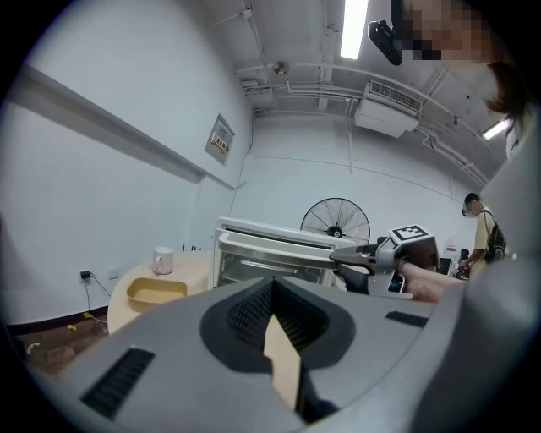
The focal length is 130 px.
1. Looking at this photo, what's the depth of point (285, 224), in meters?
1.80 m
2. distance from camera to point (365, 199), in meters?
1.62 m
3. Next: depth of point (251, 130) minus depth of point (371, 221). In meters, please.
0.47 m
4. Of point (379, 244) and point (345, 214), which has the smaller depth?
point (379, 244)
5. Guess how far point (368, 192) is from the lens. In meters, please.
1.62 m
